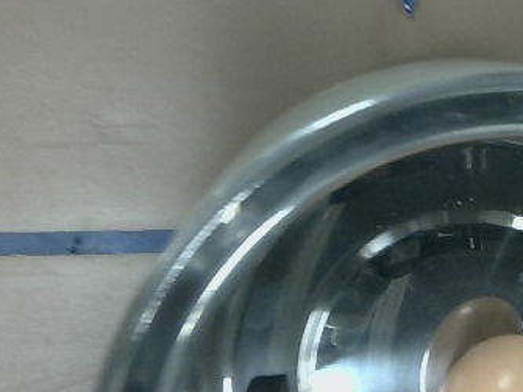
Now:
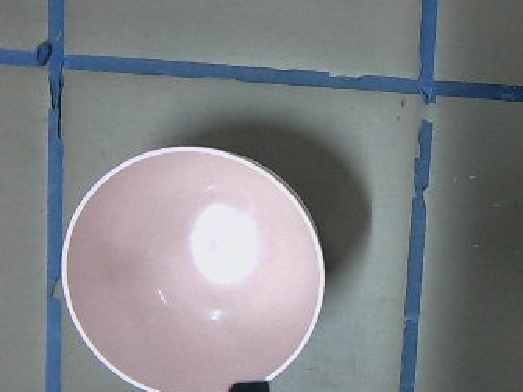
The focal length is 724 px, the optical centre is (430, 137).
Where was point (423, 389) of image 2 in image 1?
out of view
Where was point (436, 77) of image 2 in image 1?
out of view
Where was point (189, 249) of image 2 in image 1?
out of view
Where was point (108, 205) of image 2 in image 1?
out of view
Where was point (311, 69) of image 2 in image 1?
out of view
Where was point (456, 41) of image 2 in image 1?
out of view
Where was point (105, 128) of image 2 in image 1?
out of view
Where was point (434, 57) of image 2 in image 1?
out of view
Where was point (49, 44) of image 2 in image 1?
out of view
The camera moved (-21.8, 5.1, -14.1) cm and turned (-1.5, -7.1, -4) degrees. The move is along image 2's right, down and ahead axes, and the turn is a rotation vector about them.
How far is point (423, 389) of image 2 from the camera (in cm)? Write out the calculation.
Same point in image 1: out of view, so can't triangulate
Depth by eye ≈ 49.1 cm
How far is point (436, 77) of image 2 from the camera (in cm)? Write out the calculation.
Same point in image 1: out of view, so can't triangulate
Depth by eye ≈ 46.6 cm
